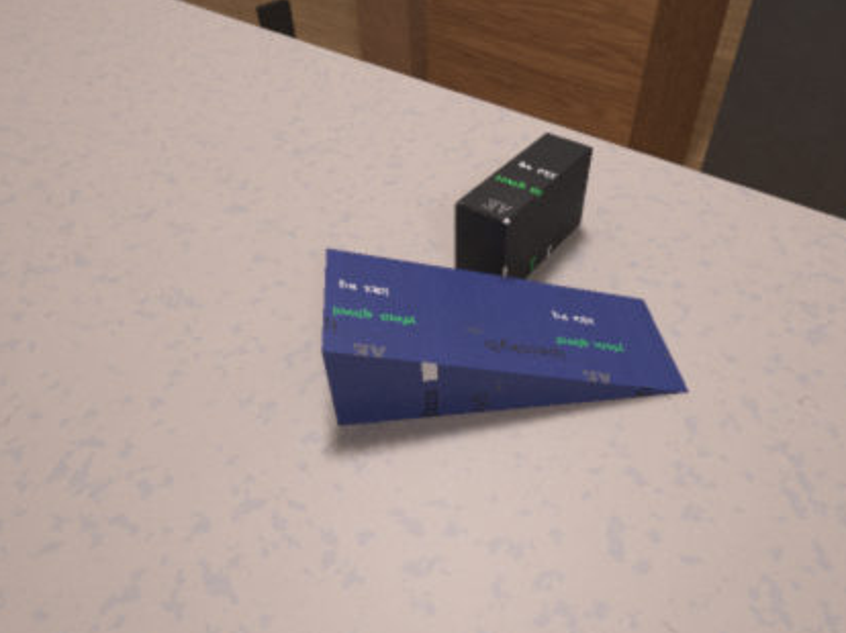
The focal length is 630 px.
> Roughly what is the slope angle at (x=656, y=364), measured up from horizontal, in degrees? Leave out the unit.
16
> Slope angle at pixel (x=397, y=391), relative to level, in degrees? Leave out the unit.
90
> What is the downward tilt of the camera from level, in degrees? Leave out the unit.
43
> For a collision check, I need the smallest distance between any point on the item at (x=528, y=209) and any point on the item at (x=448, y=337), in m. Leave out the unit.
0.005
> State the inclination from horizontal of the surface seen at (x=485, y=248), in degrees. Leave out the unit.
90
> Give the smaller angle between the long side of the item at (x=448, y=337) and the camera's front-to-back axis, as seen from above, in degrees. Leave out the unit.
88
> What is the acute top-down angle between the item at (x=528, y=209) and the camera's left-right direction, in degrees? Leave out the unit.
52
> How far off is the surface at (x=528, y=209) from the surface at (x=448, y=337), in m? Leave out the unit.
0.086
